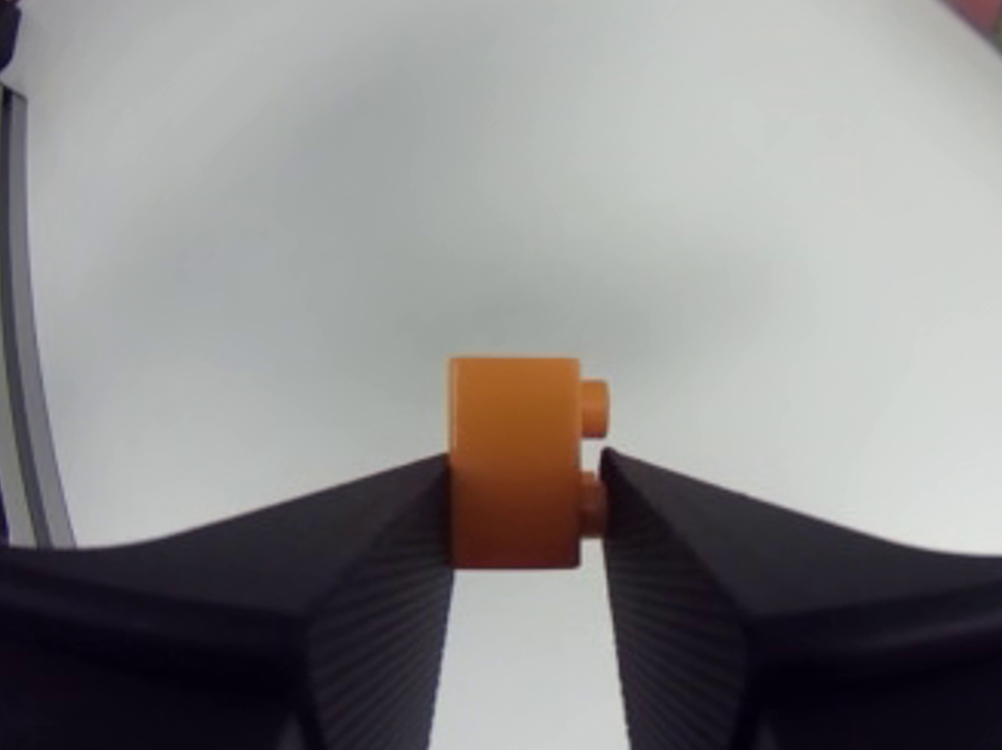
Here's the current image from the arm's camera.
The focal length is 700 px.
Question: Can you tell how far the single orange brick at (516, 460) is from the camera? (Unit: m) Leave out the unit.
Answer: 0.098

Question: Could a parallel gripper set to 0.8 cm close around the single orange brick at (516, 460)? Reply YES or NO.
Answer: NO.

